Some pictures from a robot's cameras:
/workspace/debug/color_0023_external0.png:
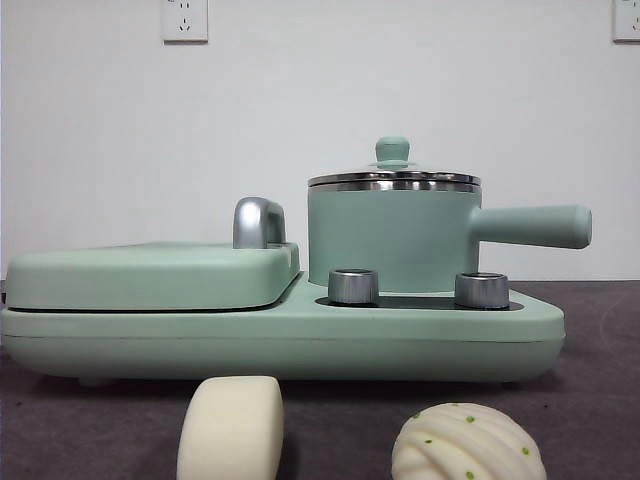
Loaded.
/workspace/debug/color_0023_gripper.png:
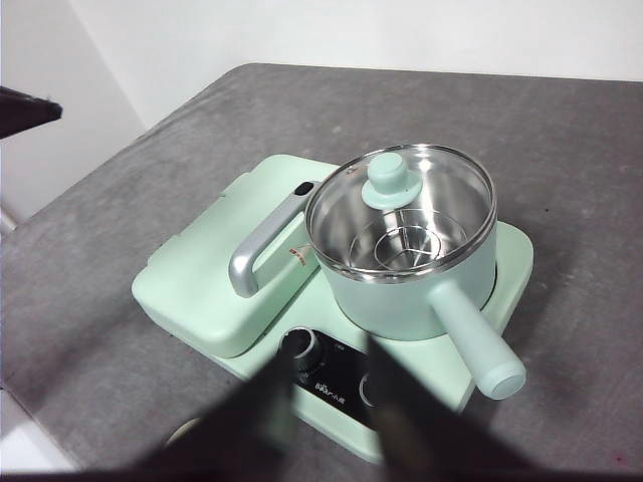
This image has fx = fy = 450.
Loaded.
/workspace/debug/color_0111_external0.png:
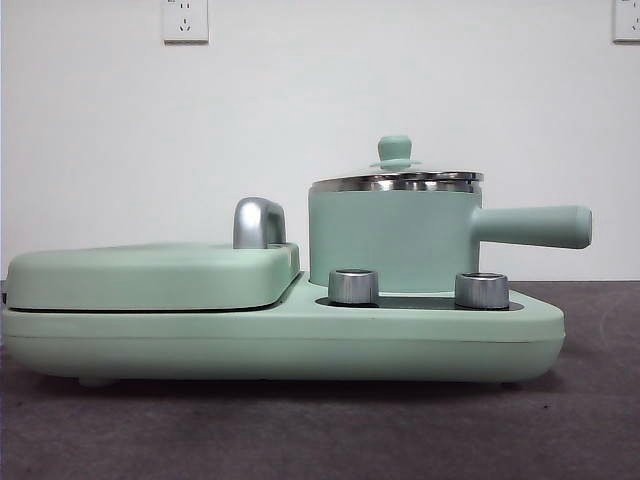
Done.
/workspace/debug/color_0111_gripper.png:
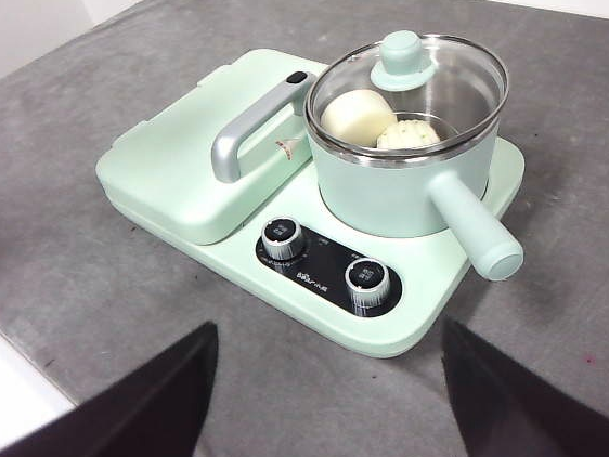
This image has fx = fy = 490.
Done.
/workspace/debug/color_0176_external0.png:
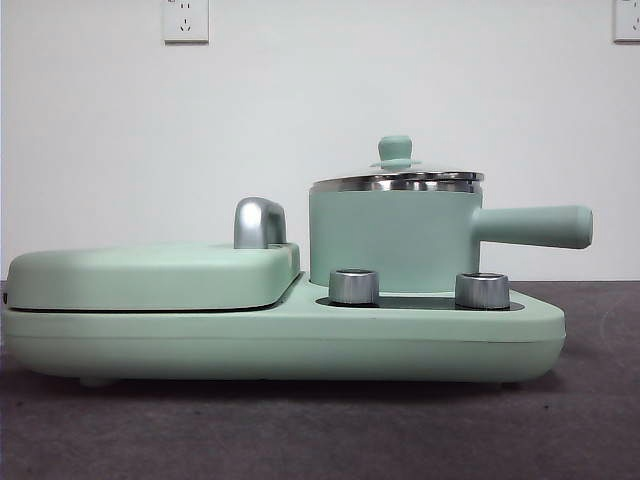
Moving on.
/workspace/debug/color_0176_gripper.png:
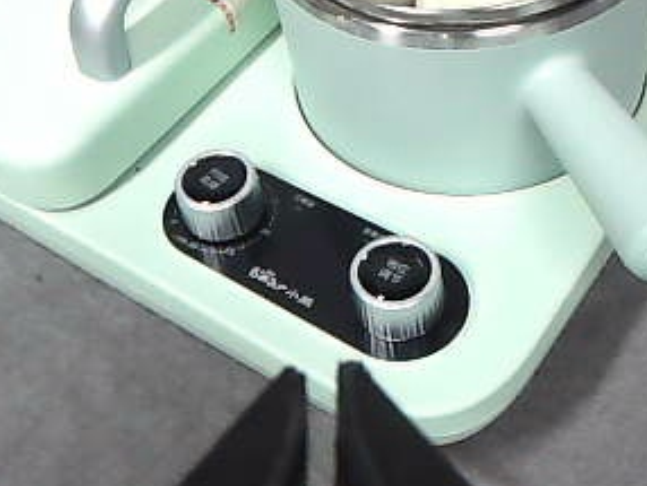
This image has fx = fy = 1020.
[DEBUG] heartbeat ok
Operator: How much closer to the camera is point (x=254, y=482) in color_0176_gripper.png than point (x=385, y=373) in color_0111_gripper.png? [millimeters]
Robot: 291
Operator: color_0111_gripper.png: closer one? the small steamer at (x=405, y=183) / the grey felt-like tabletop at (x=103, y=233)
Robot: small steamer
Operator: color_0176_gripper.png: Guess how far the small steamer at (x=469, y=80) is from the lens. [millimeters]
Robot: 354
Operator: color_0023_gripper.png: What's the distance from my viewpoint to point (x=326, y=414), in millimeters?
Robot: 358
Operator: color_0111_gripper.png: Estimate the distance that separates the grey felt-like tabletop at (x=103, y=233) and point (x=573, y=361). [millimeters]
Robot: 468
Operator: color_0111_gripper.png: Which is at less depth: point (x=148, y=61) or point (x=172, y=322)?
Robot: point (x=172, y=322)
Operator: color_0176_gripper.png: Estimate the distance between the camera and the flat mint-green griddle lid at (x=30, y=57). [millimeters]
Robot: 436
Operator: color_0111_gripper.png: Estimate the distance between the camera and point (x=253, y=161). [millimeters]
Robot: 437
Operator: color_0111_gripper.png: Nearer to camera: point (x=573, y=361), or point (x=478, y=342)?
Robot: point (x=478, y=342)
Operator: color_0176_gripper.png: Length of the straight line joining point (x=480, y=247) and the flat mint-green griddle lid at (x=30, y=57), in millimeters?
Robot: 209
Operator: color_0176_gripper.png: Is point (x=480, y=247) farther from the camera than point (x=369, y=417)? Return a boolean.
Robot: true
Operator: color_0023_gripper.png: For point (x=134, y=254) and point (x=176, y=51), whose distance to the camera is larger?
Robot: point (x=176, y=51)
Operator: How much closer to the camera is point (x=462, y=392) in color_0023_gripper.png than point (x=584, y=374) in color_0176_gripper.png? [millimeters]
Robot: 69
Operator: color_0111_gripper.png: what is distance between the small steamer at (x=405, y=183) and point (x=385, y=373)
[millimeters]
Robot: 151
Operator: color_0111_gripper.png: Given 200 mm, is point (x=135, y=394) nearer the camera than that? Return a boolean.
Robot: true
